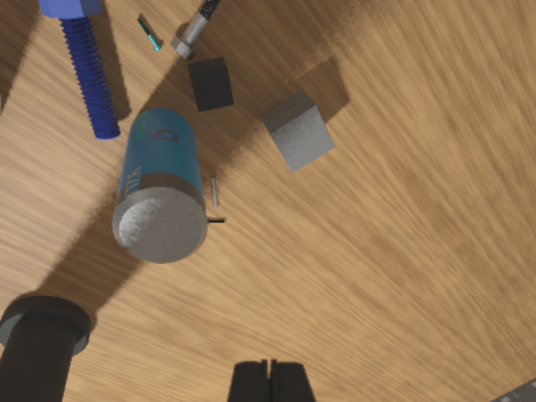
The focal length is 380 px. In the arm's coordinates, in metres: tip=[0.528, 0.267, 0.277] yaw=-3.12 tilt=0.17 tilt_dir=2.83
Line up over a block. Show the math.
Block: pixel (211, 84)
Where the gripper would land: (203, 102)
Gap right in the image ≈ 0.006 m
Gap up in the image ≈ 0.013 m
Image right, in the arm's axes = (cos(yaw), sin(yaw)) = (cos(-3.12), sin(-3.12)) = (-1.000, -0.022)
Image up, in the arm's axes = (-sin(yaw), cos(yaw)) = (0.022, -1.000)
Move = gap right × image right + gap up × image up = 0.006 × (-1.000, -0.022) + 0.013 × (0.022, -1.000) = (-0.006, -0.013) m
Target = tip + move = (0.528, 0.267) + (-0.006, -0.013) = (0.522, 0.254) m
Length of the move = √((-0.006)² + (-0.013)²) = 0.014 m
Lined up before the move (within 0.02 m)? 0.014 < 0.02, so yes
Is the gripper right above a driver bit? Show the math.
Driver bit: pixel (214, 193)
Where the gripper would land: (203, 102)
Gap right in the image ≈ 0.007 m
Gap up in the image ≈ -0.089 m
Image right, in the arm's axes = (cos(yaw), sin(yaw)) = (cos(-3.12), sin(-3.12)) = (-1.000, -0.022)
Image up, in the arm's axes = (-sin(yaw), cos(yaw)) = (0.022, -1.000)
Move = gap right × image right + gap up × image up = 0.007 × (-1.000, -0.022) + (-0.089) × (0.022, -1.000) = (-0.009, 0.089) m
Target = tip + move = (0.528, 0.267) + (-0.009, 0.089) = (0.519, 0.356) m
Length of the move = √((-0.009)² + 0.089²) = 0.089 m
Lined up (within 0.02 m)? 0.089 ≥ 0.02, so no
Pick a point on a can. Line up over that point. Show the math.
Can: pixel (161, 190)
Where the gripper would land: (203, 102)
Gap right in the image ≈ -0.031 m
Gap up in the image ≈ -0.012 m
Image right, in the arm's axes = (cos(yaw), sin(yaw)) = (cos(-3.12), sin(-3.12)) = (-1.000, -0.022)
Image up, in the arm's axes = (-sin(yaw), cos(yaw)) = (0.022, -1.000)
Move = gap right × image right + gap up × image up = -0.031 × (-1.000, -0.022) + (-0.012) × (0.022, -1.000) = (0.031, 0.013) m
Target = tip + move = (0.528, 0.267) + (0.031, 0.013) = (0.559, 0.280) m
Length of the move = √(0.031² + 0.013²) = 0.034 m
Lined up before the move (within 0.02 m)? 0.034 ≥ 0.02, so no
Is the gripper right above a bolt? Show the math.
Bolt: pixel (194, 31)
Where the gripper would land: (203, 102)
Gap right in the image ≈ -0.003 m
Gap up in the image ≈ 0.043 m
Image right, in the arm's axes = (cos(yaw), sin(yaw)) = (cos(-3.12), sin(-3.12)) = (-1.000, -0.022)
Image up, in the arm's axes = (-sin(yaw), cos(yaw)) = (0.022, -1.000)
Move = gap right × image right + gap up × image up = -0.003 × (-1.000, -0.022) + 0.043 × (0.022, -1.000) = (0.004, -0.043) m
Target = tip + move = (0.528, 0.267) + (0.004, -0.043) = (0.532, 0.224) m
Length of the move = √(0.004² + (-0.043)²) = 0.043 m
Lined up (within 0.02 m)? 0.043 ≥ 0.02, so no
